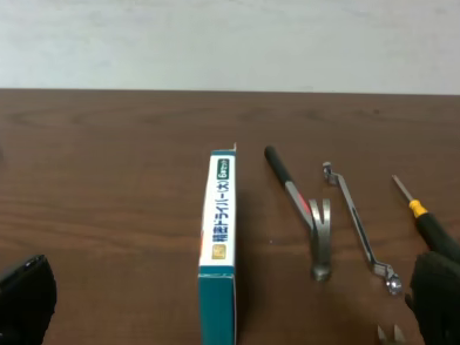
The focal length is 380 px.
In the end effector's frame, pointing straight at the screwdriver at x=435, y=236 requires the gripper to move down.
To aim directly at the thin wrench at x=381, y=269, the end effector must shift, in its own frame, down.
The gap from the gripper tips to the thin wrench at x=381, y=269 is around 25.3 centimeters.
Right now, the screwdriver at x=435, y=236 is 29.0 centimeters from the gripper tips.
